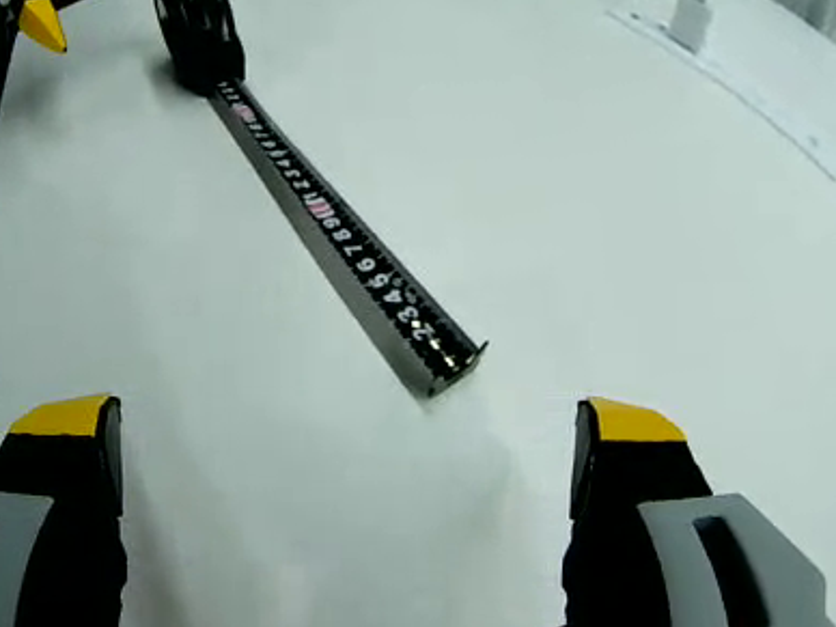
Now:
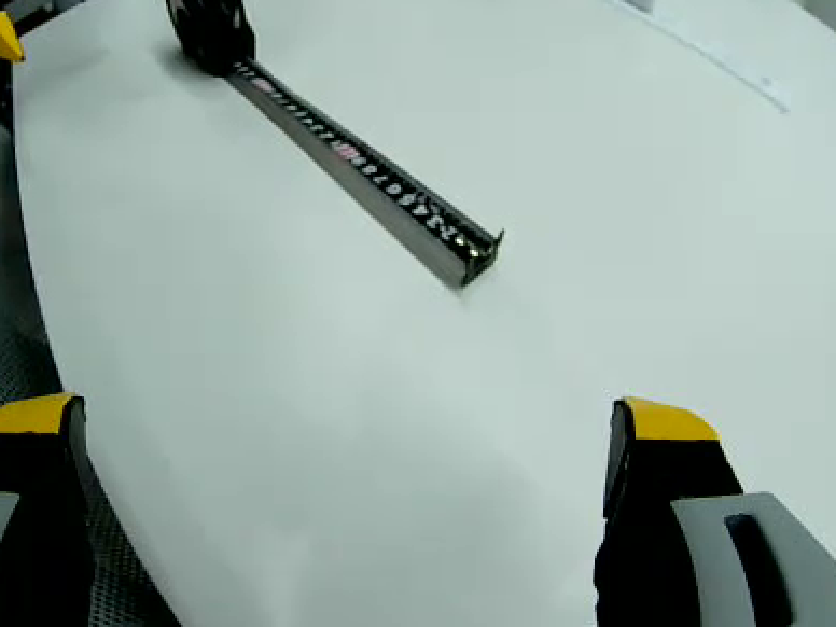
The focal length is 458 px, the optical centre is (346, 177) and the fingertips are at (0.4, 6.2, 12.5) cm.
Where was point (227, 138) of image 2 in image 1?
[193, 174]
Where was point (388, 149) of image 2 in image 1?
[369, 209]
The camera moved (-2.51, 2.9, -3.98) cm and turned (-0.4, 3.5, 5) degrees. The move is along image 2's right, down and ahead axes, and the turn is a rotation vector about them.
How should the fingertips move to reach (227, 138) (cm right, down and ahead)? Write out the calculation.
Same point in image 1: (193, 174)
Lens distortion: small
Corrected for the turn = (193, 174) rotated by (0.4, -3.5, -5) degrees = (161, 186)
Parallax in x = 161 − 227 = -66 px
Pixels from centre = 161 − 346 = -185 px
Depth = (focal length × move right − pixels from centre × move ahead) ÷ parallax = (458 × (-2.51) − (-185) × (-3.98)) ÷ (-66) = (-1149.58 − 736.3) ÷ (-66) = -1885.88 ÷ (-66) = 28.6 cm
Right of the camera ≈ -7.6 cm
Down from the camera ≈ -2.5 cm
From the fingertips = (right, down, depth) − fingertips = (-7.6, -2.5, 28.6) − (0.4, 6.2, 12.5) = (-8.0, -8.7, 16.1) cm
Between the fingers? no
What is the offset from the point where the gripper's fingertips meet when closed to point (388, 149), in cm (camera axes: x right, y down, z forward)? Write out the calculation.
Same point in image 1: (369, 209)
Lens distortion: small
Corrected for the turn = (369, 209) rotated by (0.4, -3.5, -5) degrees = (344, 205)
Parallax in y = 205 − 149 = 56 px
Pixels from centre = 205 − 177 = 28 px
Depth = (focal length × move down − pixels from centre × move ahead) ÷ parallax = (458 × 2.9 − 28 × (-3.98)) ÷ 56 = (1328.2 − (-111.44)) ÷ 56 = 1439.64 ÷ 56 = 25.7 cm
Right of the camera = (x − centre x) × depth ÷ focal length = (388 − 346) × 25.7 ÷ 458 = 2.4 cm
Down from the camera = (y − centre y) × depth ÷ focal length = (149 − 177) × 25.7 ÷ 458 = -1.6 cm
From the fingertips = (right, down, depth) − fingertips = (2.4, -1.6, 25.7) − (0.4, 6.2, 12.5) = (2.0, -7.8, 13.2) cm
Between the fingers? no
